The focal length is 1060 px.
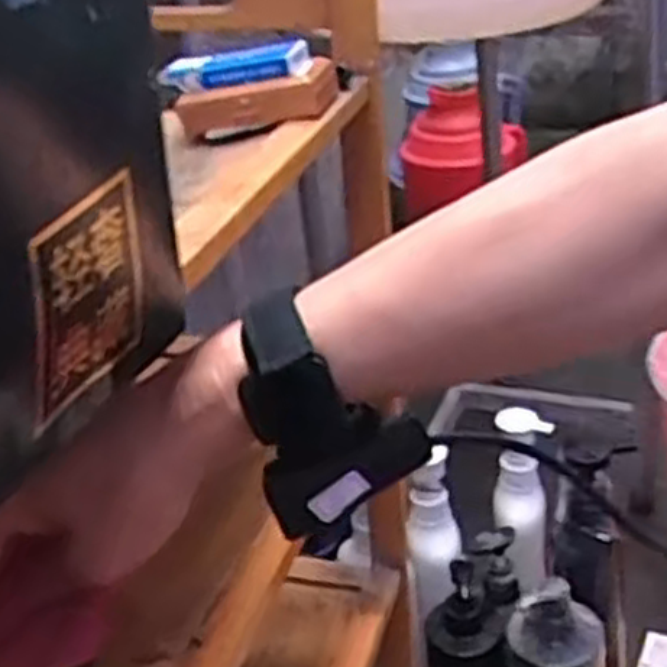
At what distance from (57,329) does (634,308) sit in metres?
0.205

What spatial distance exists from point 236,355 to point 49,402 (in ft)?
0.456

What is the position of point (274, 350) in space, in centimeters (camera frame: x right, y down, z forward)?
(-2.1, 0.6, 38.5)

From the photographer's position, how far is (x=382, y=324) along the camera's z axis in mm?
386

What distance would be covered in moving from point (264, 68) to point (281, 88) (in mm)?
18

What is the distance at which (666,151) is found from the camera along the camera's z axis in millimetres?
348

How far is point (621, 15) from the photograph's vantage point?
37.44 inches

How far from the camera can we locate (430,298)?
37.8 cm

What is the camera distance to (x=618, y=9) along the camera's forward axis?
942 millimetres

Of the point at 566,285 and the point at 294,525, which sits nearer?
the point at 566,285

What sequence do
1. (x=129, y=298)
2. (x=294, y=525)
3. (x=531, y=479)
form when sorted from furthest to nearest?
(x=531, y=479), (x=294, y=525), (x=129, y=298)

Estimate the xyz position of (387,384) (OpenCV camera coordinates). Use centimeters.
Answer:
(2.0, 1.9, 40.1)

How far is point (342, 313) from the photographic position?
0.390 m

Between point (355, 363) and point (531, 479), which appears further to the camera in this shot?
point (531, 479)

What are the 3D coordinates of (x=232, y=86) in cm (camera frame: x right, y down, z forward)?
(-5.2, -12.7, 53.8)

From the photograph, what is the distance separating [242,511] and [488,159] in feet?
3.297

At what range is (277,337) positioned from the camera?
390 millimetres

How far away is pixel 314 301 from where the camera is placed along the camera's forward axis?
0.402m

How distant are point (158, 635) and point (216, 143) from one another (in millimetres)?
239

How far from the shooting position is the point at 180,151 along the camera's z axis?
550mm

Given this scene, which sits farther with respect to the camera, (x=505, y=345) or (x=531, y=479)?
(x=531, y=479)

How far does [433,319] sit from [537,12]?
594 millimetres

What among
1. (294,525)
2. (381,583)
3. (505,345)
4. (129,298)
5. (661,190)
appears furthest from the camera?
(381,583)
